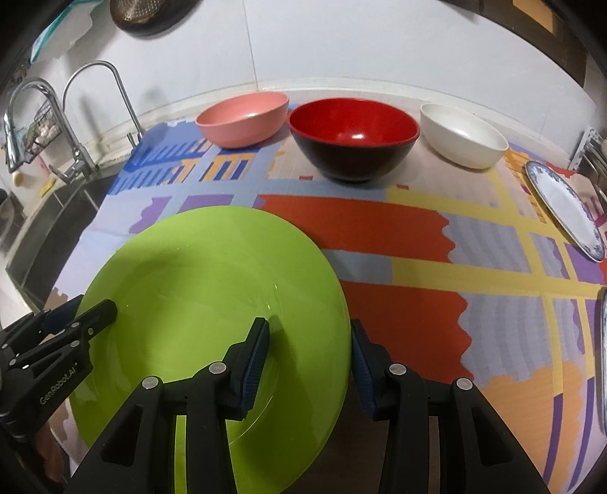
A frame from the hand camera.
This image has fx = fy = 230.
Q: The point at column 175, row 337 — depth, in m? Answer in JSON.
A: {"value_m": 0.132}
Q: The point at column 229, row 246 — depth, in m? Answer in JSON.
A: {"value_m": 0.157}
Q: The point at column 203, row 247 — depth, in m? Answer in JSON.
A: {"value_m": 0.161}
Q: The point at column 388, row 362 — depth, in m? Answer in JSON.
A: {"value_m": 0.080}
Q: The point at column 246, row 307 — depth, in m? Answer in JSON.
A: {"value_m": 0.137}
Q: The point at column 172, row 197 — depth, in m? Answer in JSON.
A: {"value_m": 0.236}
